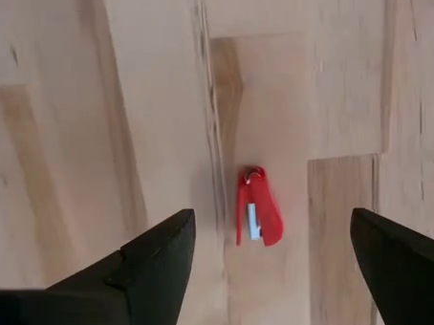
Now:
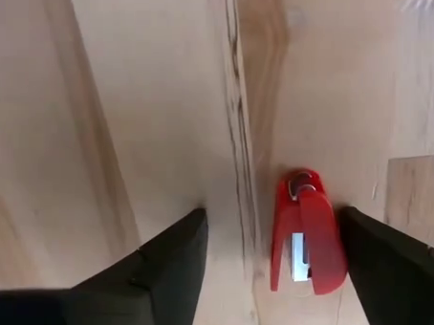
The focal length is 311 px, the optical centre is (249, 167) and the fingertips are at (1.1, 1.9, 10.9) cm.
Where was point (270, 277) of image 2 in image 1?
[236, 236]
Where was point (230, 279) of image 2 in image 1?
[208, 248]
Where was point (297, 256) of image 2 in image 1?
[252, 220]
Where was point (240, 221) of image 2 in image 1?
[215, 204]
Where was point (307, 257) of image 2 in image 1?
[258, 221]
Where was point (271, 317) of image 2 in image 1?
[236, 269]
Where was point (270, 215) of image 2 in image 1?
[234, 198]
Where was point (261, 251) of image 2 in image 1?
[229, 224]
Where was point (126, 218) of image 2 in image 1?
[139, 205]
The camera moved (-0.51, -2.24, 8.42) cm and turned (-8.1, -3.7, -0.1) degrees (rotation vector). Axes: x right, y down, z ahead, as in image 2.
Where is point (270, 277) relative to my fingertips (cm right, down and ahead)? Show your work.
Same point in image 1: (236, 236)
Lens distortion: small
Without the rotation = (236, 236) rotated by (8.1, 3.7, 0.1) degrees = (256, 191)
Shift in y = 191 - 277 = -86 px
Pixels from centre = 191 - 167 = 24 px
Depth = (focal length × move down - pixels from centre × move ahead) / shift = (311 × (-2.24) - 24 × 8.42) / (-86) = (-696.64 - 202.08) / (-86) = -898.72 / (-86) = 10.5 cm
Right of the camera = (x - centre x) × depth / focal length = (270 - 249) × 10.5 / 311 = 0.7 cm
Down from the camera = (y - centre y) × depth / focal length = (277 - 167) × 10.5 / 311 = 3.7 cm
From the fingertips = (right, down, depth) - fingertips = (0.7, 3.7, 10.5) - (1.1, 1.9, 10.9) = (-0.4, 1.8, -0.4) cm
Would the fingertips close on that exact spot? maybe
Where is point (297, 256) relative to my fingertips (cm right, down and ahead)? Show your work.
Same point in image 1: (252, 220)
Lens distortion: small
Without the rotation = (252, 220) rotated by (8.1, 3.7, 0.1) degrees = (272, 176)
Shift in y = 176 - 256 = -80 px
Pixels from centre = 176 - 167 = 9 px
Depth = (focal length × move down - pixels from centre × move ahead) / shift = (311 × (-2.24) - 9 × 8.42) / (-80) = (-696.64 - 75.78) / (-80) = -772.42 / (-80) = 9.7 cm
Right of the camera = (x - centre x) × depth / focal length = (297 - 249) × 9.7 / 311 = 1.5 cm
Down from the camera = (y - centre y) × depth / focal length = (256 - 167) × 9.7 / 311 = 2.8 cm
From the fingertips = (right, down, depth) - fingertips = (1.5, 2.8, 9.7) - (1.1, 1.9, 10.9) = (0.4, 0.9, -1.2) cm
Would the fingertips close on that exact spot? yes
